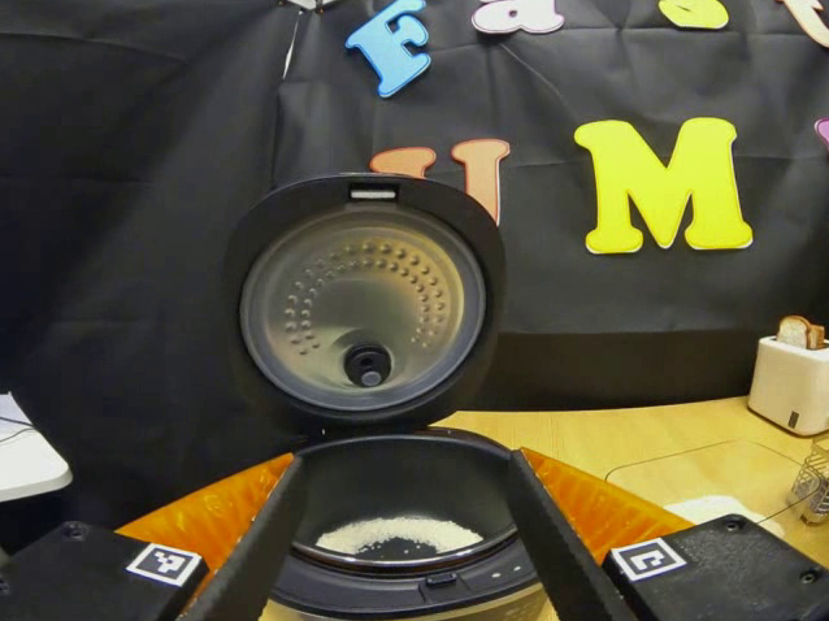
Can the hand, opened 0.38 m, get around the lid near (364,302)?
Yes.
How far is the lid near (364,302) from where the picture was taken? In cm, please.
I'd estimate 31.4 cm.
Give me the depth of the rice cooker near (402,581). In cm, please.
Its depth is about 16.1 cm.
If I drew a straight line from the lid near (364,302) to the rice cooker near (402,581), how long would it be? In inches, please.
Straight line: 8.8 in.
